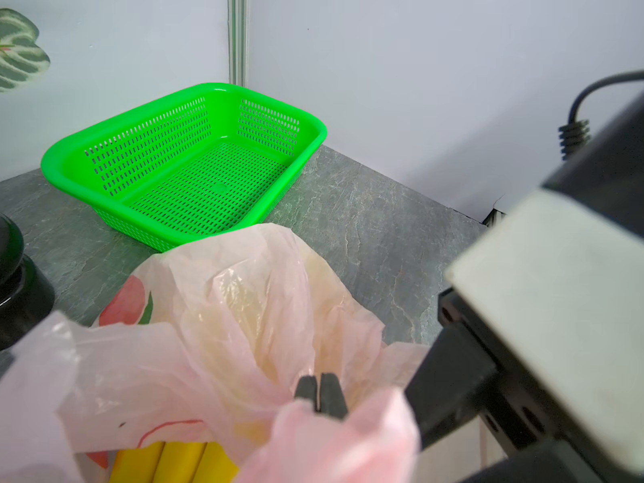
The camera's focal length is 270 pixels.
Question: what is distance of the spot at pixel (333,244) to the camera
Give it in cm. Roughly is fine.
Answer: It's about 46 centimeters away.

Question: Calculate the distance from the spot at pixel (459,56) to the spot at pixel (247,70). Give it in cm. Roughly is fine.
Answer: Roughly 51 centimeters in a straight line.

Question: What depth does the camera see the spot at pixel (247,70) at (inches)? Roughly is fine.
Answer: Looks like 28 inches.

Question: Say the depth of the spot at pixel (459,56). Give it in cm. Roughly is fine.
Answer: I'd say 52 centimeters.

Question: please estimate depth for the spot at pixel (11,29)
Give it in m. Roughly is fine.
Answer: I'd say 0.18 meters.

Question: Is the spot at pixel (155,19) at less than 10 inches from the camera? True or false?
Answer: False

